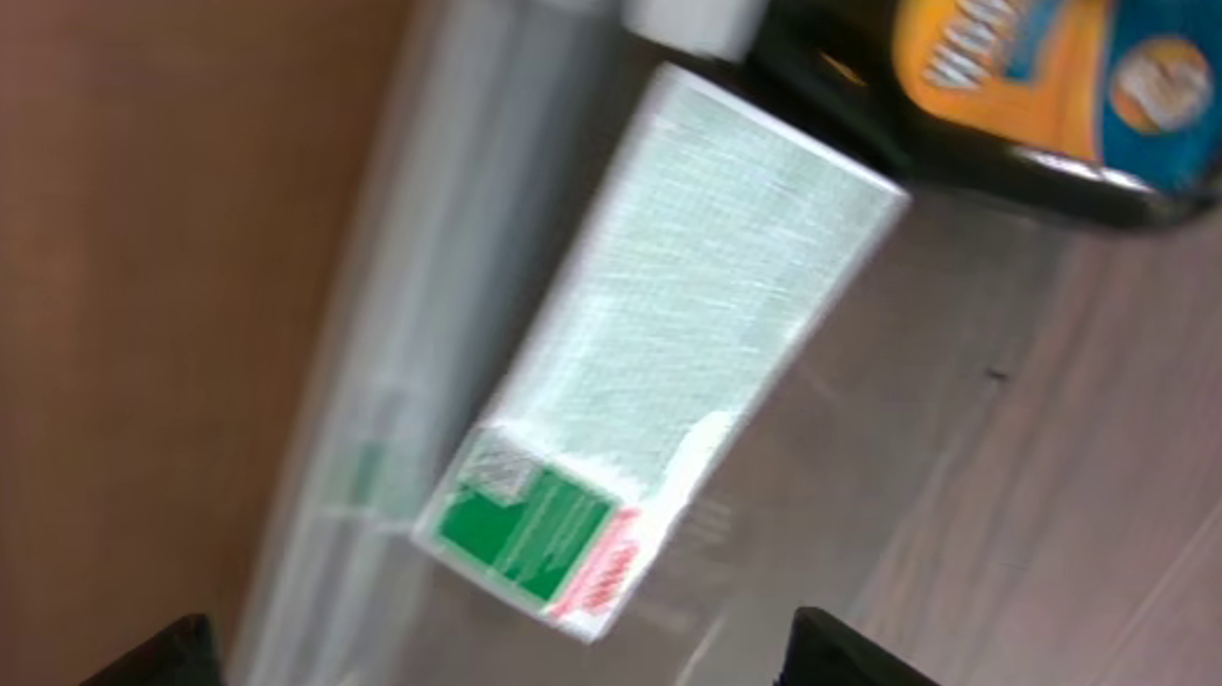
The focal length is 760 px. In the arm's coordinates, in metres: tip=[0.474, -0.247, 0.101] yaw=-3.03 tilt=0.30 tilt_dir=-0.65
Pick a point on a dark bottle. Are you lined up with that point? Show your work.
Dark bottle: at (1032, 84)
Spot straight below the gripper: (582, 460)
Error right in the image ≈ 0.075 m
Error up in the image ≈ 0.076 m
Image right, in the arm's axes = (cos(yaw), sin(yaw)) = (cos(-3.03), sin(-3.03)) = (-0.994, -0.111)
Image up, in the arm's axes = (-sin(yaw), cos(yaw)) = (0.111, -0.994)
Move = error right × image right + error up × image up = 0.075 × (-0.994, -0.111) + 0.076 × (0.111, -0.994) = (-0.066, -0.084) m
New position = tip + move = (0.474, -0.247) + (-0.066, -0.084) = (0.408, -0.331) m
Length of the move = √((-0.066)² + (-0.084)²) = 0.107 m
Lined up (within 0.02 m)? 0.107 ≥ 0.02, so no
